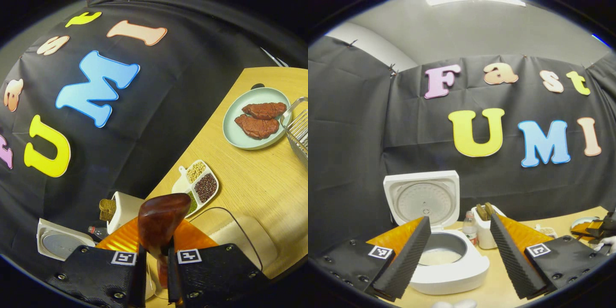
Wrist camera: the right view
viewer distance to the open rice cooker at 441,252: 42.4 centimetres
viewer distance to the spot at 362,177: 70.9 centimetres
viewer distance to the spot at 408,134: 93.0 centimetres
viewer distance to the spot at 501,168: 82.9 centimetres
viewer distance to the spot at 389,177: 39.8 centimetres
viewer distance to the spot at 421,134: 91.9 centimetres
